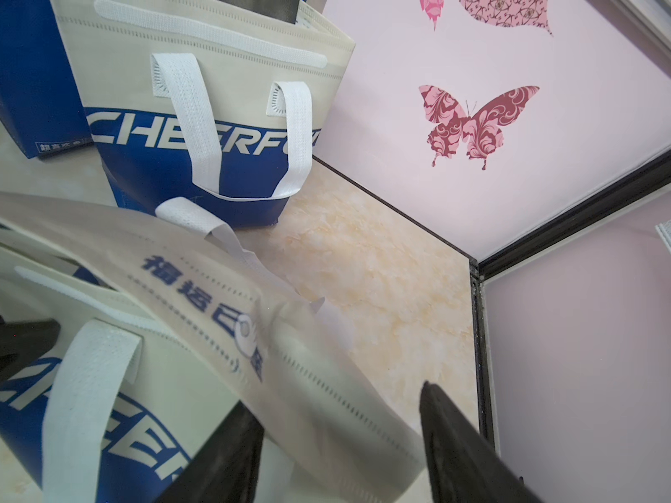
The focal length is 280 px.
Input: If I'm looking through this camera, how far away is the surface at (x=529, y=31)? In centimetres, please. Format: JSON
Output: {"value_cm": 37.8}
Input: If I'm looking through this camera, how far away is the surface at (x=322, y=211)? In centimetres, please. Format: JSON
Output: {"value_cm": 50.7}
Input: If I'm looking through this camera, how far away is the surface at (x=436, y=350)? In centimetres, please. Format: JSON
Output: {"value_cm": 46.8}
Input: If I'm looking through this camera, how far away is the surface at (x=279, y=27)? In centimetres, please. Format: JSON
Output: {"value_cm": 20.7}
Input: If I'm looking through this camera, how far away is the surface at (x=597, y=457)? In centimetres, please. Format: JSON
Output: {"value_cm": 37.1}
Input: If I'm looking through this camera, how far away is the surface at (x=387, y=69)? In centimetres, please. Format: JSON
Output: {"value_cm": 45.7}
